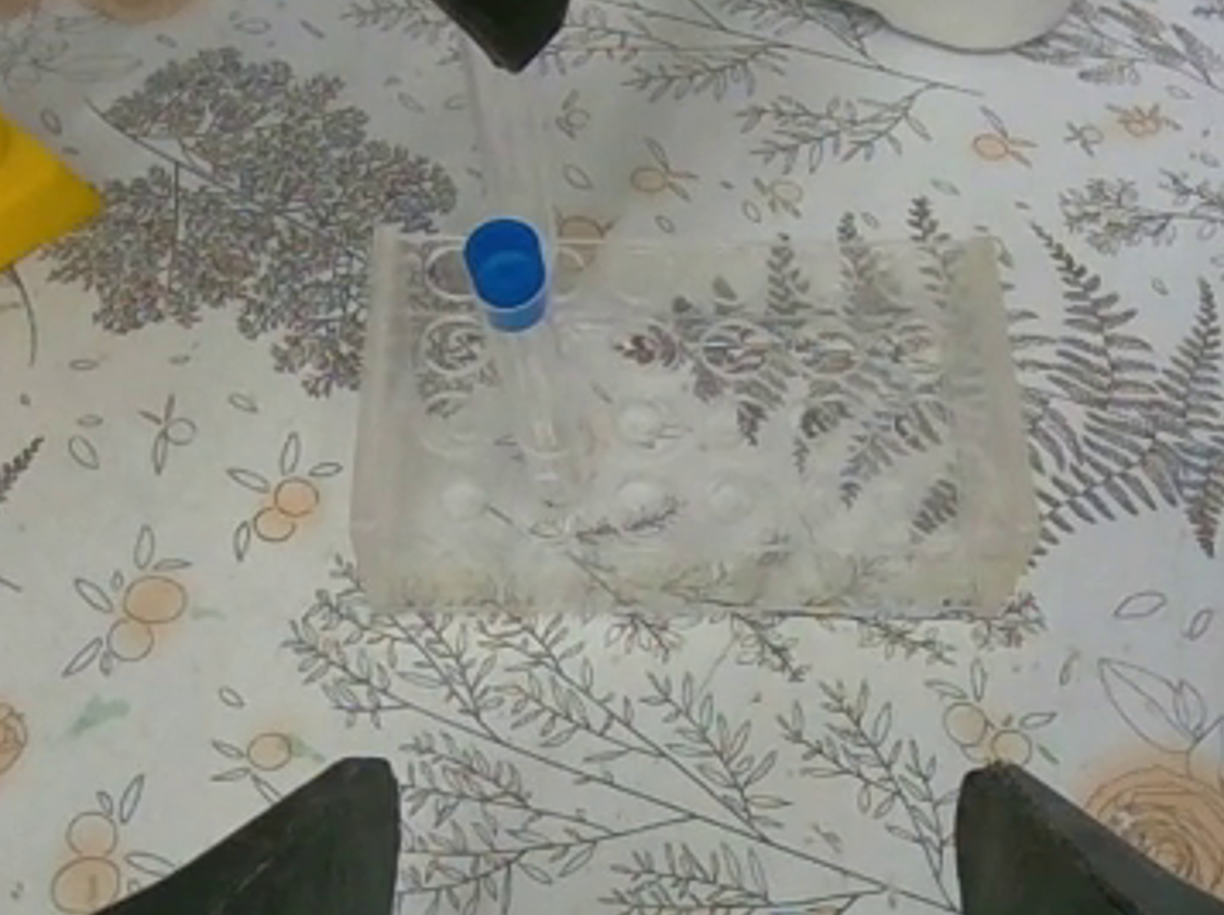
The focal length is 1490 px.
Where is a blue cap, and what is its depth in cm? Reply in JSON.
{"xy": [502, 248], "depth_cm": 24.2}
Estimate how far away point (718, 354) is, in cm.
34.3
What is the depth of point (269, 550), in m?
0.31
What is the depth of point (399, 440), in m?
0.33
